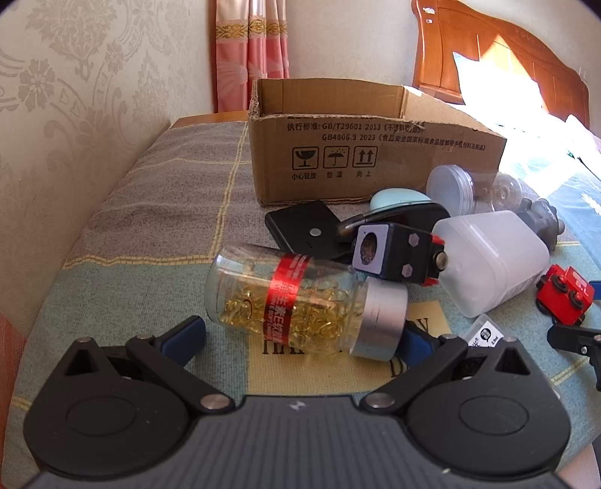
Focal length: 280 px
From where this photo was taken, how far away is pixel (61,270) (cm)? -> 17.2
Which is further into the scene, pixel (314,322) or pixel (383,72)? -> pixel (383,72)
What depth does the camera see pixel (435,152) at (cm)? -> 21.1
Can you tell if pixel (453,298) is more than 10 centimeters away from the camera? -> Yes.
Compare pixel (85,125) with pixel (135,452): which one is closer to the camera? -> pixel (135,452)
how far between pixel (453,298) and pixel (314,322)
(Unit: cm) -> 10.5
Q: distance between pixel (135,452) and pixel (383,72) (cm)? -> 162.2
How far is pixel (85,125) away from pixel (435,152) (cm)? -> 33.4
